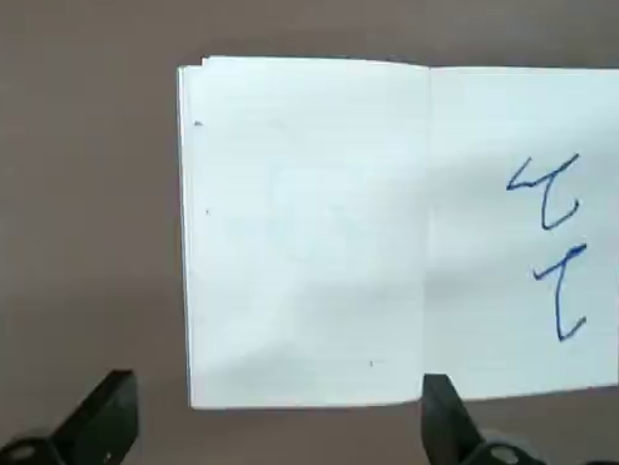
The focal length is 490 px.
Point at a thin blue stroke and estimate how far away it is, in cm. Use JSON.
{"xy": [574, 252], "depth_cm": 31.5}
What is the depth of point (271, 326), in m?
0.303
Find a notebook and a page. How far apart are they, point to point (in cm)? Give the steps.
Notebook: pixel (396, 222), depth ~ 30.2 cm
Page: pixel (526, 141), depth ~ 30.6 cm
Gap across the image ~ 9.8 cm
Depth gap = 30.6 - 30.2 = 0.4 cm
Distance = sqrt(gap across the image**2 + depth gap**2) = sqrt(9.8**2 + 0.4**2) = 9.8 cm
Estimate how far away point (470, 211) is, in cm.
30.6
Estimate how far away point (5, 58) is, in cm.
28.1
